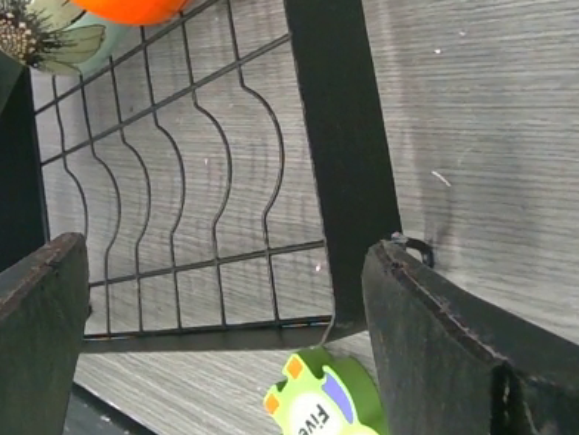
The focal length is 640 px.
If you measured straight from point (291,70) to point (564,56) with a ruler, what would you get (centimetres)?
12.3 centimetres
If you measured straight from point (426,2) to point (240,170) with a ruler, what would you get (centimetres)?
12.5 centimetres
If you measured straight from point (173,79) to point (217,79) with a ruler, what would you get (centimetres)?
3.3 centimetres
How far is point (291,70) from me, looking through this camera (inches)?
11.8 inches
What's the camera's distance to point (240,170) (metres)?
0.327 metres
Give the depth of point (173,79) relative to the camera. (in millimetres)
353 millimetres
